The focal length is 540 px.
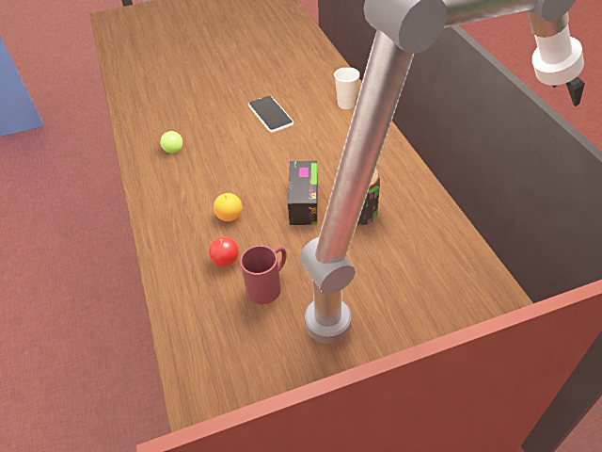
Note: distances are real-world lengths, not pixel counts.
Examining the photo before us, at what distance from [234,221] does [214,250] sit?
0.462 feet

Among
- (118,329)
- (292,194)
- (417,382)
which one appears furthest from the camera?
(118,329)

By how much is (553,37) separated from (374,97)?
1.054ft

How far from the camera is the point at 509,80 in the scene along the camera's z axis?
1219 mm

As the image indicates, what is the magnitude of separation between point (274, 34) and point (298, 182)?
806 mm

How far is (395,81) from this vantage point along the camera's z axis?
0.680 m

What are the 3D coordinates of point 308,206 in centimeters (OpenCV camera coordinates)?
(1.6, -4.3, 120.4)

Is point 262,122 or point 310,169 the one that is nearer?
point 310,169

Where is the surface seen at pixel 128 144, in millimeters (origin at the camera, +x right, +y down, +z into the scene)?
(-468, -221, 1475)

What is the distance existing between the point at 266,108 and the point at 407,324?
0.772m

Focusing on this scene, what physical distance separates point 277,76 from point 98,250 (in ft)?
3.720

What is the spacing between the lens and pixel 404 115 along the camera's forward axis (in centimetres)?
178.6

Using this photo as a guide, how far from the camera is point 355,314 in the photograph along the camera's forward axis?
1083 mm

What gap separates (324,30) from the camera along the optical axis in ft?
7.537

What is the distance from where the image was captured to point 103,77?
170.1 centimetres

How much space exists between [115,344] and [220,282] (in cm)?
100.5

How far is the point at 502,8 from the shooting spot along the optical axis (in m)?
0.702

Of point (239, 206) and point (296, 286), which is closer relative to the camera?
point (296, 286)

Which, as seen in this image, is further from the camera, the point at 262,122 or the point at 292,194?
the point at 262,122

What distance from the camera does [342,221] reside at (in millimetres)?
831

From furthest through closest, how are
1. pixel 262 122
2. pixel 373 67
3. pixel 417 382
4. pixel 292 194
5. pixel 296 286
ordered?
pixel 262 122, pixel 292 194, pixel 296 286, pixel 417 382, pixel 373 67

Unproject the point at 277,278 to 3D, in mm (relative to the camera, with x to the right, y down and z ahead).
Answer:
(-46, 104, 1085)

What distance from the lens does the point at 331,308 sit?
0.983 meters
